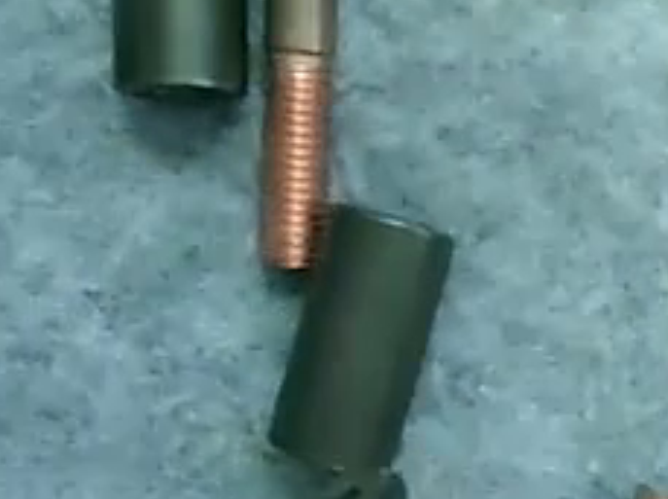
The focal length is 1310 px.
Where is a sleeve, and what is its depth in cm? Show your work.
Pixel: (360, 334)
Edge pixels: (324, 472), (394, 216)
Size in the image = √((394 - 324)² + (472 - 216)²) = 265 px
Actual size ≈ 3.5 cm
Depth = focal length × actual size / size in the image = 1310 × 3.5 / 265 = 17.3 cm
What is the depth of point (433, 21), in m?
0.185
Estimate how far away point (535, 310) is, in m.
0.186
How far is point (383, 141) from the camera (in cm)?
18.5
